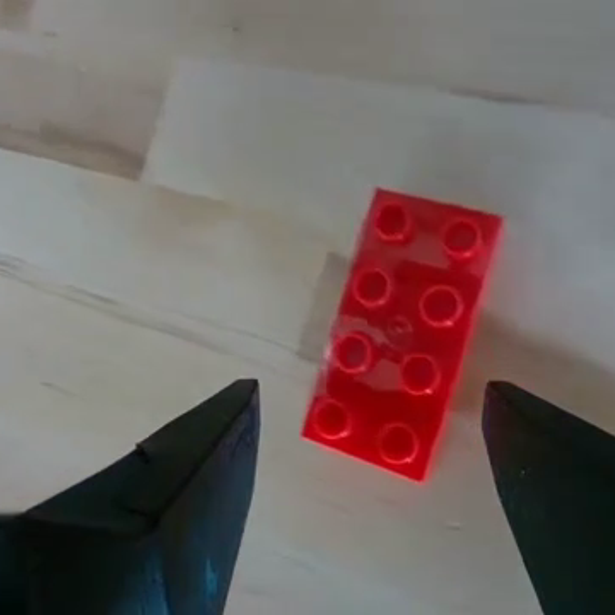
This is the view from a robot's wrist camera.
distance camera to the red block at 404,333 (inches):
5
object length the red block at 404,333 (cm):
6
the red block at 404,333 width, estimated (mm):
31
